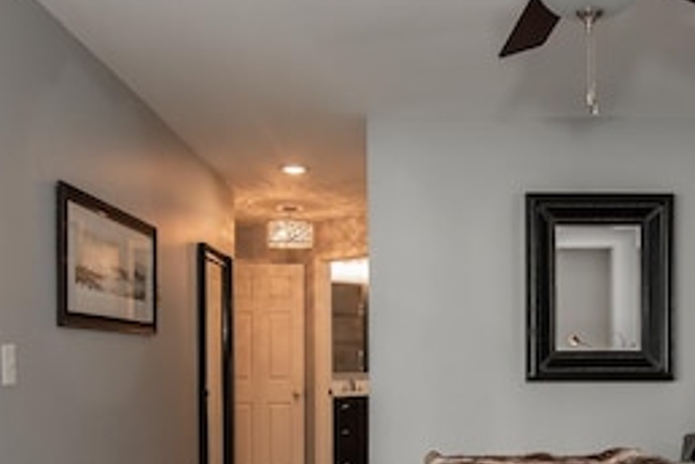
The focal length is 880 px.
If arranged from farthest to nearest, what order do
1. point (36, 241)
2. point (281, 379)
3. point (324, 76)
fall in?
point (281, 379) → point (324, 76) → point (36, 241)

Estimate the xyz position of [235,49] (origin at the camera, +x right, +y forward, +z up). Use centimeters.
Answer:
(-41, 366, 69)

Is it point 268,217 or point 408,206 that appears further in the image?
point 268,217

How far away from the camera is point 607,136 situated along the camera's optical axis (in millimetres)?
4461

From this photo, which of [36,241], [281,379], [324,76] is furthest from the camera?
[281,379]

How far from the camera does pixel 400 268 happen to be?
4456 mm

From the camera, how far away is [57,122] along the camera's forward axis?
339 centimetres

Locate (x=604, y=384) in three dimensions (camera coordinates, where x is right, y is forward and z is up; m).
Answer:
(1.30, 4.27, -0.76)

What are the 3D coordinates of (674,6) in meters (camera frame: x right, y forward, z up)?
(1.14, 3.07, 0.77)

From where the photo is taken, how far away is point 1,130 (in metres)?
2.94

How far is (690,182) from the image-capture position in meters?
4.38

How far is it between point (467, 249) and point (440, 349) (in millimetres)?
523

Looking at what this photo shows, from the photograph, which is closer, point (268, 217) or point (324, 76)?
point (324, 76)

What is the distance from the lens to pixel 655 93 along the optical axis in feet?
13.3

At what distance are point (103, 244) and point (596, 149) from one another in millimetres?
2410

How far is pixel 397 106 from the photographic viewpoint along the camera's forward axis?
435 centimetres

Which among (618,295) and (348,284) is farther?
(348,284)

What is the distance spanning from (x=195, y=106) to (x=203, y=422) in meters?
2.02

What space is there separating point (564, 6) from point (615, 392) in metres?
2.71

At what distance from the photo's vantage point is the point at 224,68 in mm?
3879

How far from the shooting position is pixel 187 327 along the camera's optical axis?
5050 millimetres

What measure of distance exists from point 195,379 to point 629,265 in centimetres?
258

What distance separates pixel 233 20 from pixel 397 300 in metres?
1.65
